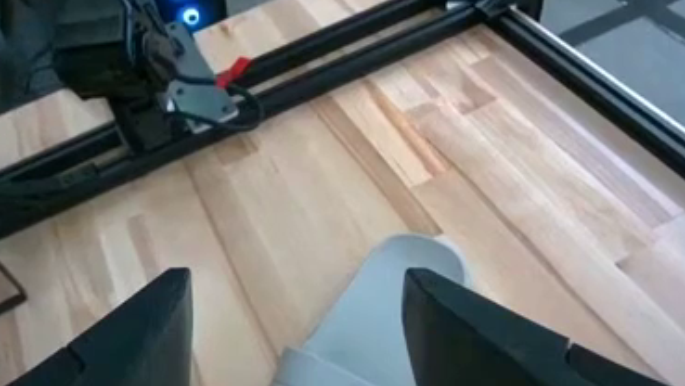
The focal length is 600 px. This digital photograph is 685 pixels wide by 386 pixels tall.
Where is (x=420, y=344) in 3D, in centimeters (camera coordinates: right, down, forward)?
(1.2, 2.4, 9.9)

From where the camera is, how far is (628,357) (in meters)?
0.431

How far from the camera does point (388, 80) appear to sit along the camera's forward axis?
62.6 centimetres

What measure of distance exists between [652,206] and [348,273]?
0.792ft

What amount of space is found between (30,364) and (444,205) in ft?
1.199

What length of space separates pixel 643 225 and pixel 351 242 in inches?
8.71

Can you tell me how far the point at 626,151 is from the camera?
541mm

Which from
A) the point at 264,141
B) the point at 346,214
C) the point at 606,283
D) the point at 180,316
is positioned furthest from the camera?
the point at 264,141

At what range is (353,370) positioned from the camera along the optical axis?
1.340ft

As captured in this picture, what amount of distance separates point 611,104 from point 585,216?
0.119 meters

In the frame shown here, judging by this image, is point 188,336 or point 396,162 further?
point 396,162

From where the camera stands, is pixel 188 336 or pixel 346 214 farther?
pixel 346 214

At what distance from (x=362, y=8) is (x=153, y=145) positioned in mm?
299

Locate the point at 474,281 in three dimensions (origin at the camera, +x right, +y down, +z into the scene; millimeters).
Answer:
(97, 67, 475)

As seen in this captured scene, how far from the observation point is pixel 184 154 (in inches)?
23.01

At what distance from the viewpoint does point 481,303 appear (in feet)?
0.299

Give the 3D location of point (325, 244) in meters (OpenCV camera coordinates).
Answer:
(-0.016, 0.042, 0.508)

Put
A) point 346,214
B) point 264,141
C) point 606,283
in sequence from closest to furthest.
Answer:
point 606,283
point 346,214
point 264,141

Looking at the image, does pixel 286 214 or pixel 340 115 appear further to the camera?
pixel 340 115

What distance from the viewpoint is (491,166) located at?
544 millimetres

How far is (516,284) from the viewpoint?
0.472 metres

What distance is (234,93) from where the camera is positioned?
60.0 centimetres

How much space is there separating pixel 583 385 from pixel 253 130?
55.2 centimetres
